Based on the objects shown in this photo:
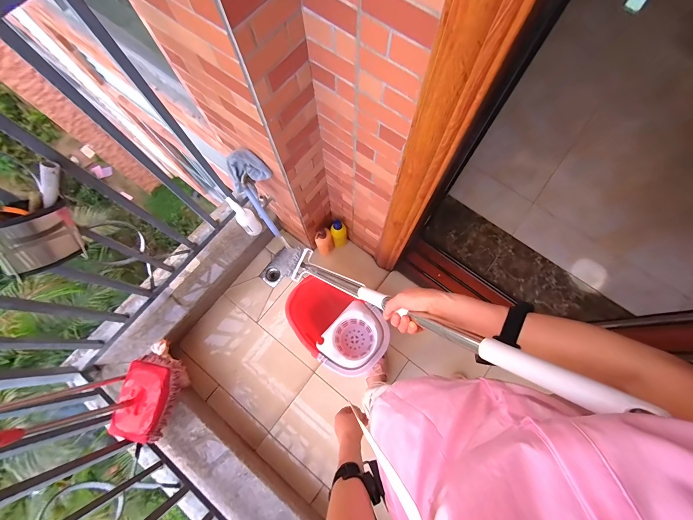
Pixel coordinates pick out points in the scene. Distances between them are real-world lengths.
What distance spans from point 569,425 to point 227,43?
0.645 meters

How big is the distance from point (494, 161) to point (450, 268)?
1055 millimetres

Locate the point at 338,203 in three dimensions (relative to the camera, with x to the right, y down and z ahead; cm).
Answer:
(-3.2, -23.6, 124.1)

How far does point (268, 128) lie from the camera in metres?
0.671

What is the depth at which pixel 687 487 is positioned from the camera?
15.8 centimetres

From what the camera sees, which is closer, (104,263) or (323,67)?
(323,67)

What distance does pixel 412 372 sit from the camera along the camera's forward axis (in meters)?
1.356

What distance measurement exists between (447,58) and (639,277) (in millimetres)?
1628

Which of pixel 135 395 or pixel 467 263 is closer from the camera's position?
pixel 135 395

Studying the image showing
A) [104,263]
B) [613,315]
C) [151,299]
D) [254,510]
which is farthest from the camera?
[613,315]

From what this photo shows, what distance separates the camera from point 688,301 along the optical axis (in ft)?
4.417

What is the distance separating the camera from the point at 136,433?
1.000m

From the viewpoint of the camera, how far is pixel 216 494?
3.531ft

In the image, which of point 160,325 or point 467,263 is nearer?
point 160,325

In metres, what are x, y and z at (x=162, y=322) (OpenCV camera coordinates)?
(-0.777, 0.265, 1.265)

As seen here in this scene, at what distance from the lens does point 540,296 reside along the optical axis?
4.660ft

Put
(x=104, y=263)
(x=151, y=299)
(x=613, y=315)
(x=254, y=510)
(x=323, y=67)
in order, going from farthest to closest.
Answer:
(x=613, y=315), (x=151, y=299), (x=254, y=510), (x=104, y=263), (x=323, y=67)

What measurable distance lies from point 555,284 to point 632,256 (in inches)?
15.30

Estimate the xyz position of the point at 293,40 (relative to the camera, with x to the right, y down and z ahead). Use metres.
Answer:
(-0.101, -0.424, 0.577)

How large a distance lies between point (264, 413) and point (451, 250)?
1.894 metres

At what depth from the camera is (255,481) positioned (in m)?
1.104

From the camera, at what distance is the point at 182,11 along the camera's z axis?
19.69 inches

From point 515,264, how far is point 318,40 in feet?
4.374
